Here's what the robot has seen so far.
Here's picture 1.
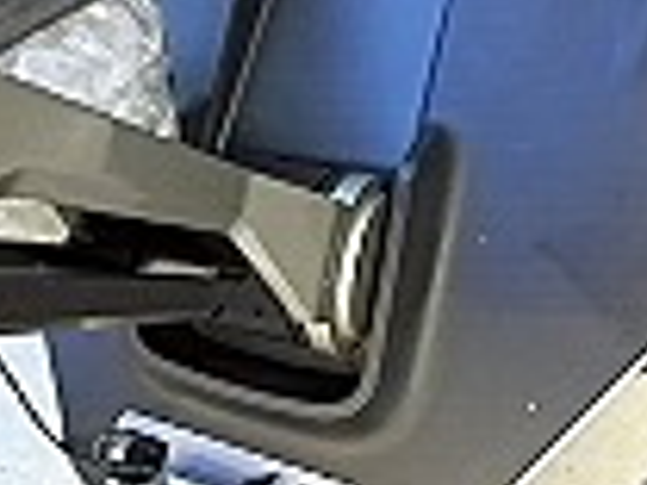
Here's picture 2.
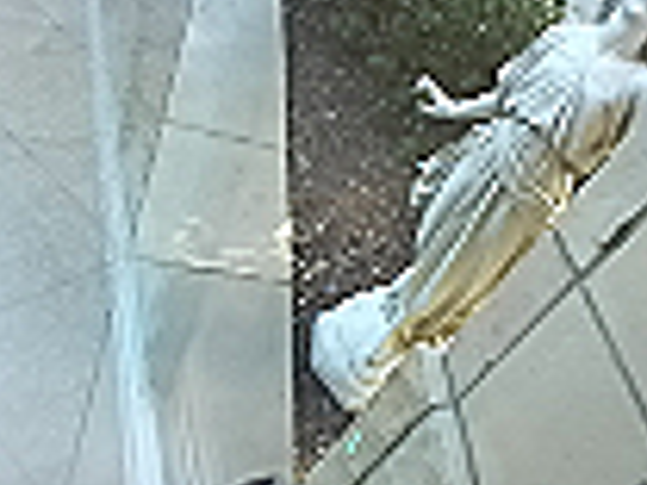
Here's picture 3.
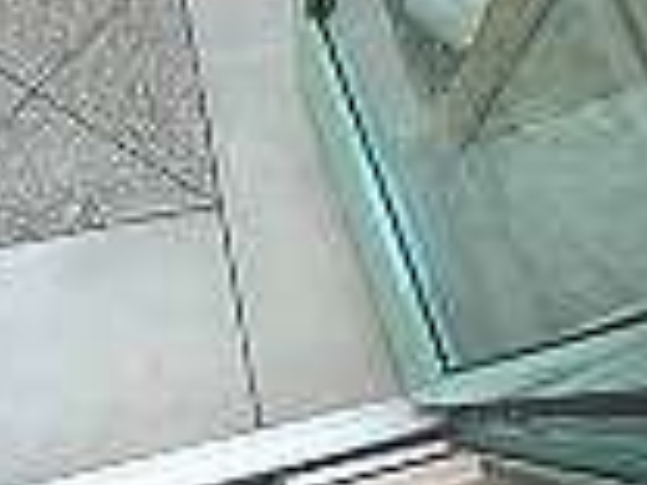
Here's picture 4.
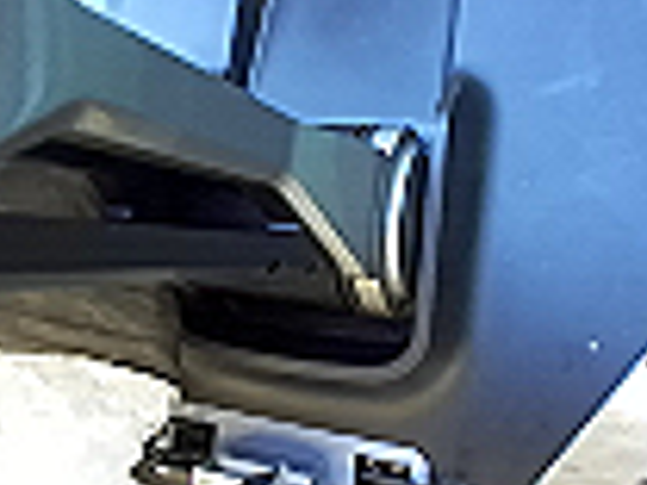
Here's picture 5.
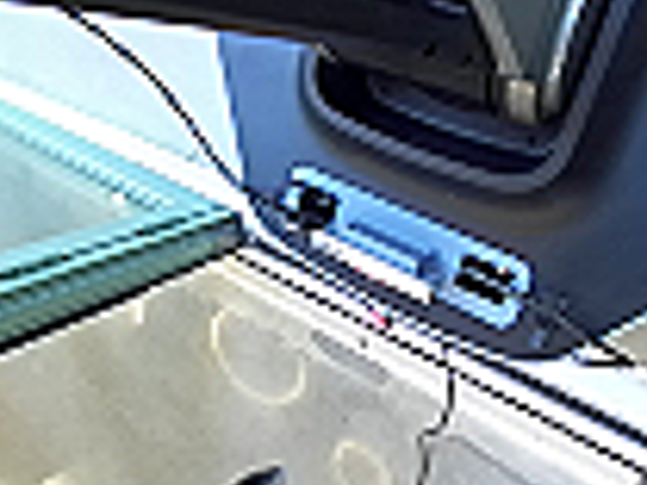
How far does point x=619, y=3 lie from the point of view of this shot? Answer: 29.8 centimeters.
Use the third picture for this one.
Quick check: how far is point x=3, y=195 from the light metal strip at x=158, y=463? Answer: 66.5 centimeters.
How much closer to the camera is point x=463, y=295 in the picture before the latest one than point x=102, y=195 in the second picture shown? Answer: 126.4 centimeters.
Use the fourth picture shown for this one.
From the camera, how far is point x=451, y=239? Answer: 37.3 centimeters.
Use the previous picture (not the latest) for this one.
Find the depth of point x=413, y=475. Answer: 35.8 centimeters.
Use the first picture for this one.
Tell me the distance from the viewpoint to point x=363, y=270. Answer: 35.3 centimeters.
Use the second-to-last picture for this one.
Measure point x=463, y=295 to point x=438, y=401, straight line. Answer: 7.3 centimeters.
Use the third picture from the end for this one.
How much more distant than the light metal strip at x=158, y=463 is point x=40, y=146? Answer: 19.4 centimeters.
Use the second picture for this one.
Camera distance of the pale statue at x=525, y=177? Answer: 99.7 centimeters.
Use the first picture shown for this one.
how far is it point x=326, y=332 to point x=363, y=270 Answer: 4.5 centimeters.
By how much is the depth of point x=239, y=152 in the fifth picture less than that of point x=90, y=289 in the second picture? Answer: 93.2 centimeters.
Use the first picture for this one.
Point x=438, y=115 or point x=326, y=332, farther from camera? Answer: Point x=438, y=115.
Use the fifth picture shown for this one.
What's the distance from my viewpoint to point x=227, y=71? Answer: 50.8 centimeters.
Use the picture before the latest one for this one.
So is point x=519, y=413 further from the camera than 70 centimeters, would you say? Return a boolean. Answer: False
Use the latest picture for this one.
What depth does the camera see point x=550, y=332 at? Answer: 37.3 centimeters.
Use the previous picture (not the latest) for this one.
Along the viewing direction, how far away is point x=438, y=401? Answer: 37.0 centimeters.
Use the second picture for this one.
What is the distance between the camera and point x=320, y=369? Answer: 161.3 centimeters.
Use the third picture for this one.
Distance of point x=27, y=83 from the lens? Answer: 129.4 centimeters.
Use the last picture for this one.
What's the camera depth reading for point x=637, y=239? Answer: 34.2 centimeters.
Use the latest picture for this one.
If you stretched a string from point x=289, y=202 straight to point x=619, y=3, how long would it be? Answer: 28.7 centimeters.
